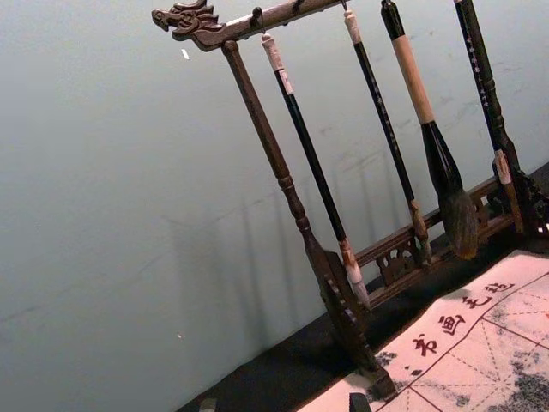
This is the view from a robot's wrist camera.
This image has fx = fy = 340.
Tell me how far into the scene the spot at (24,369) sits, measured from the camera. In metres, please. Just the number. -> 0.332
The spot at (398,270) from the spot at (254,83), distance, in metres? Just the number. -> 0.241
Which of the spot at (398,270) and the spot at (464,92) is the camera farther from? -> spot at (464,92)
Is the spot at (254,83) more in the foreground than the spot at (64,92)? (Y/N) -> N
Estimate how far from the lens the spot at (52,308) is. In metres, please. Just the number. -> 0.334
